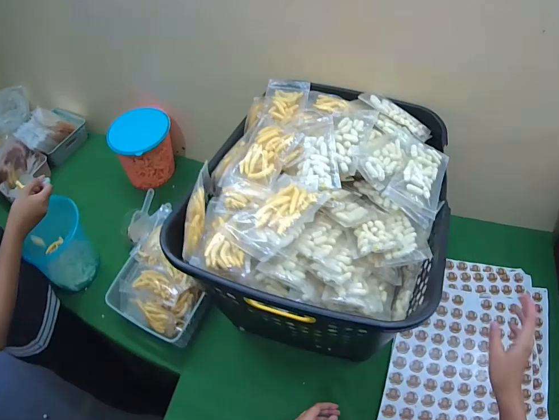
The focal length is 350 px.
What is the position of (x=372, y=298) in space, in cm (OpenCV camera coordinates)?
(13.9, 14.1, 51.7)

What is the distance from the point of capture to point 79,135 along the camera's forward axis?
1.244 metres

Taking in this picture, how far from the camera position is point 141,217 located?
97.2 centimetres

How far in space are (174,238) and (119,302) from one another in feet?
1.255

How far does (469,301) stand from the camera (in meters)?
0.756

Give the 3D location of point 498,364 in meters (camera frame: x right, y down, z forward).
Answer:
(0.267, 0.217, 0.356)

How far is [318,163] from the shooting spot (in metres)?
0.621

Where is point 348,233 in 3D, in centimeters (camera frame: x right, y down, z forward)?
(11.9, 4.1, 59.4)

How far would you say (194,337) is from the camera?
30.58 inches

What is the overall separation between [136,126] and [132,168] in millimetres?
131

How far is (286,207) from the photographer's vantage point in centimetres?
54.6

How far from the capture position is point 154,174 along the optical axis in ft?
3.567

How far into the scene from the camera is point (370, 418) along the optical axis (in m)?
0.605

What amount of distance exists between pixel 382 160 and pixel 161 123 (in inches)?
26.52

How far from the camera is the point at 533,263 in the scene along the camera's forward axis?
80.3 cm
